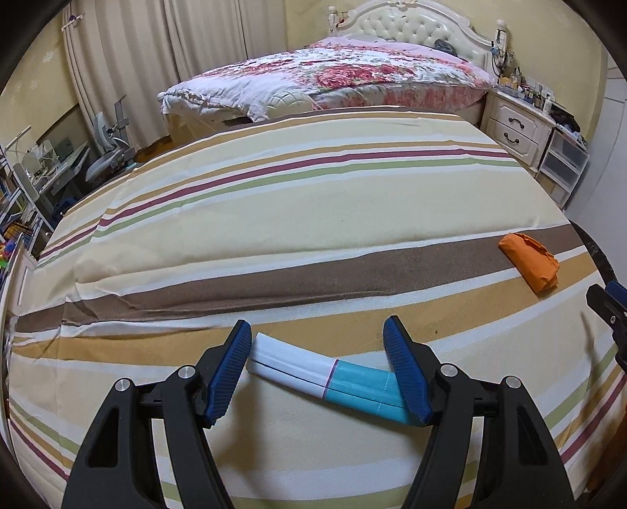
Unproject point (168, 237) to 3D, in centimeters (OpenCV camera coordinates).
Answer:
(-12.5, -2.1, 17.5)

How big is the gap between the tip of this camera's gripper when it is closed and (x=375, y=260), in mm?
53

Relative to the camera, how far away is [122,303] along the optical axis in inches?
5.49

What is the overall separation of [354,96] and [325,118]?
0.32m

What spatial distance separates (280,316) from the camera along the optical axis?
5.09 inches

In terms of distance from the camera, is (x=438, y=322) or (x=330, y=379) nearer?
(x=330, y=379)

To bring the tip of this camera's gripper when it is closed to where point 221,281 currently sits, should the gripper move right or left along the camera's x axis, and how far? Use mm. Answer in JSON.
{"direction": "left", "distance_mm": 61}

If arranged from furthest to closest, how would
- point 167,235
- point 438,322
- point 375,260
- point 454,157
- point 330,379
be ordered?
point 454,157, point 167,235, point 375,260, point 438,322, point 330,379

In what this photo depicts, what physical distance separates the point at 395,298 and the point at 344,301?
29 millimetres

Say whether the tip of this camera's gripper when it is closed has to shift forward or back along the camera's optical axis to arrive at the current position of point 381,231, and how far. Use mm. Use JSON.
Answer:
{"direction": "forward", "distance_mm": 28}

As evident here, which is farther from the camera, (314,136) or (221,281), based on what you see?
(314,136)

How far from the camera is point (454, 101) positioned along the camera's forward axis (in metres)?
0.82

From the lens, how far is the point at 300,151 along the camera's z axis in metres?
0.23

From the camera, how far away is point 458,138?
0.24 m

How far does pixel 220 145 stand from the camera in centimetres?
26.8

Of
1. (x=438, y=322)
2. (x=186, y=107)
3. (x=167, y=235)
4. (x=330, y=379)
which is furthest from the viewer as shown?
(x=186, y=107)

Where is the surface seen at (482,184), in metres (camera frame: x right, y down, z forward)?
(0.159, -0.075, 0.182)

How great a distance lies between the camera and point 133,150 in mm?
1457

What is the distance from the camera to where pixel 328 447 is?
0.287ft

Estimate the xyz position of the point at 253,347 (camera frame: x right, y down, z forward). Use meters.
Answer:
(-0.032, 0.043, 0.114)

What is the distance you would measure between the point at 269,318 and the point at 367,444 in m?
0.08

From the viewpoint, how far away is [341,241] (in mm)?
156

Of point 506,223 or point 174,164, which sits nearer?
point 506,223

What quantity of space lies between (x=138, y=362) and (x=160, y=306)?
43mm

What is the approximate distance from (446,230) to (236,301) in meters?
0.15

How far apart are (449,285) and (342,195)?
104 millimetres

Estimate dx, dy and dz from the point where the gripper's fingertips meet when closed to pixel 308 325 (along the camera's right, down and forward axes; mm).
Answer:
(-4, -1, -5)
